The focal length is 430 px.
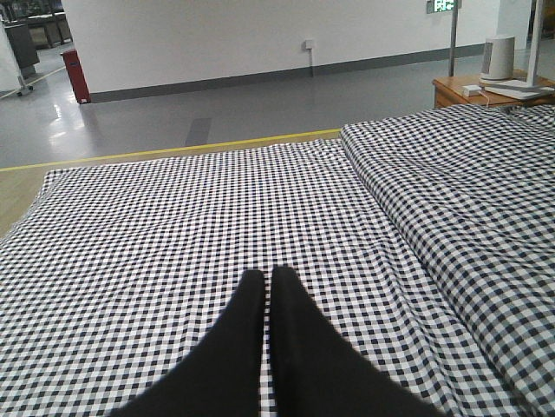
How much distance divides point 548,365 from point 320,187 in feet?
2.368

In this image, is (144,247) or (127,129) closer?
(144,247)

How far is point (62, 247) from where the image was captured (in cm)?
107.6

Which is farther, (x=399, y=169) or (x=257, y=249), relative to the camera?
(x=399, y=169)

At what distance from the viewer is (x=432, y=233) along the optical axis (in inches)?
31.83

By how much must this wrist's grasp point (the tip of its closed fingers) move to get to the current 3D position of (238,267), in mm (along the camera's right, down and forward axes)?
(-58, 132, 780)

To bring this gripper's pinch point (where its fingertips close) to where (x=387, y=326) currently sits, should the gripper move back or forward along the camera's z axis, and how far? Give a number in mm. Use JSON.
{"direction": "forward", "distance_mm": 581}

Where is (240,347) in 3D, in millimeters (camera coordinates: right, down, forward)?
(-5, 28, 77)

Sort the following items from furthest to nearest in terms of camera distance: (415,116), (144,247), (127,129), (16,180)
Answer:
(127,129) > (16,180) > (415,116) > (144,247)

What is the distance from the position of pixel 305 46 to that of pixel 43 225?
396.7 centimetres

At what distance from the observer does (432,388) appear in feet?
1.916

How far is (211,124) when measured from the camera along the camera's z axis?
142.02 inches

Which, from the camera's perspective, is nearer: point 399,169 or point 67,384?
point 67,384

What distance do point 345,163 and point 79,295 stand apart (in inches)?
31.69

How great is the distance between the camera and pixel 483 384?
23.11 inches

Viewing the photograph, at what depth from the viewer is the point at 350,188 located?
115.3cm

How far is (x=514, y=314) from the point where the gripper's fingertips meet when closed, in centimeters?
59.9

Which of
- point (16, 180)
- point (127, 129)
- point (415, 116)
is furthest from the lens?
point (127, 129)

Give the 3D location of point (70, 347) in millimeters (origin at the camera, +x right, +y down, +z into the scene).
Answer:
(-339, 272, 752)

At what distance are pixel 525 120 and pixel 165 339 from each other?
44.55 inches

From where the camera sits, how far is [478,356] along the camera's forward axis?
62.7 centimetres

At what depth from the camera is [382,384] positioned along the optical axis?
2.62 inches

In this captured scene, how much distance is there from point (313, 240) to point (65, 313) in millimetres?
521

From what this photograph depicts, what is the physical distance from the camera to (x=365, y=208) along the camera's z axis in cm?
104.7

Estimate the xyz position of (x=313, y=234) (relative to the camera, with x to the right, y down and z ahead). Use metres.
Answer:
(0.106, 0.102, 0.971)

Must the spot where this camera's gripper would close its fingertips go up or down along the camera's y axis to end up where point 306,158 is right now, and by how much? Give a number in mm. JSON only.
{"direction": "up", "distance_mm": 130}

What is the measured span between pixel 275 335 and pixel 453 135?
121.8 cm
